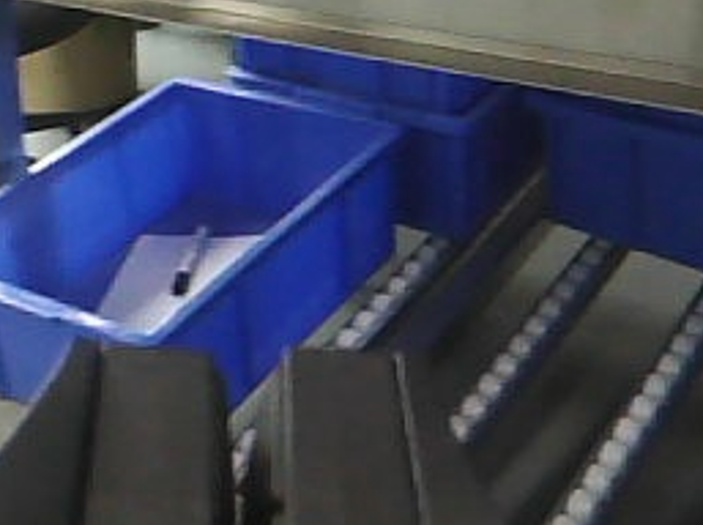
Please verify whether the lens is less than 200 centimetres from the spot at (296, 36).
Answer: Yep
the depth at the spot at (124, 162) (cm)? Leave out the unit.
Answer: 168
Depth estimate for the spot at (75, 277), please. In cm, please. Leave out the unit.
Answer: 165
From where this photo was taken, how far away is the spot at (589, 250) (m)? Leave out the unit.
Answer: 1.62
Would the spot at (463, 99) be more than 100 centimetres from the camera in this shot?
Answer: Yep
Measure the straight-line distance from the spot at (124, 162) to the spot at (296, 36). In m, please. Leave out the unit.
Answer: 0.66
